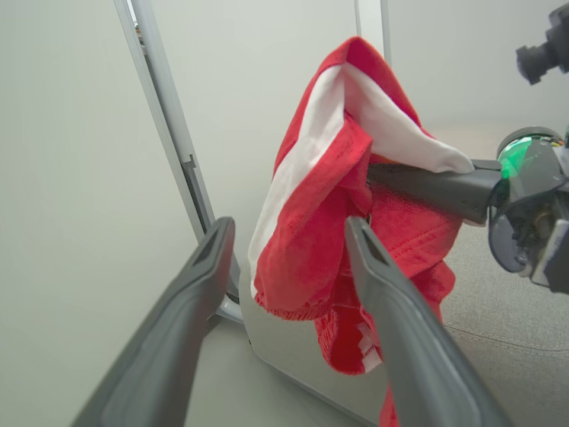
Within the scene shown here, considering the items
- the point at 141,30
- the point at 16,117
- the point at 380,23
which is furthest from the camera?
the point at 380,23

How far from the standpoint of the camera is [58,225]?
0.539 m

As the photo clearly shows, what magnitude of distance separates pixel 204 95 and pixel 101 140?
27.6cm

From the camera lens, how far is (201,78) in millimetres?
728

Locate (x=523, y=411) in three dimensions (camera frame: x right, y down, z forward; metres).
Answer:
(0.244, 0.203, 0.277)

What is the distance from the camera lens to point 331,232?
146 millimetres

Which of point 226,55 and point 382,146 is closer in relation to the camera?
point 382,146

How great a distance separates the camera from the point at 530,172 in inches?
5.11

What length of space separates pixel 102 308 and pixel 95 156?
0.310 meters

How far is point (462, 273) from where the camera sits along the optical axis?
362mm

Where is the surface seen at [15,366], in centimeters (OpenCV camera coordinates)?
(-46.9, 26.7, 51.0)

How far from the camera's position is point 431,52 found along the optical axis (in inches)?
47.44

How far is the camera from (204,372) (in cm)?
75.3

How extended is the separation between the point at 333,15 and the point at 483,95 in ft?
2.328

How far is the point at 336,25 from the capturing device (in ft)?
3.861

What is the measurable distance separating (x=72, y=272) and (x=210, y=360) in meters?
0.413

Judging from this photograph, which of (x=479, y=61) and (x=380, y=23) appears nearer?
(x=479, y=61)

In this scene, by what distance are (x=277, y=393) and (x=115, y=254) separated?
0.469 metres

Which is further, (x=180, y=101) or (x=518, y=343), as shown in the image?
(x=180, y=101)

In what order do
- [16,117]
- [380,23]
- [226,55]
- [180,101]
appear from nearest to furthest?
1. [16,117]
2. [180,101]
3. [226,55]
4. [380,23]

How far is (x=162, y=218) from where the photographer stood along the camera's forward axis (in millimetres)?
699

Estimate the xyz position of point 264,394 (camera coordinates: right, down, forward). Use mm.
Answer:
(-45, 412, 668)

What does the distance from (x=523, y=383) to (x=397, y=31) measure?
1.437 m
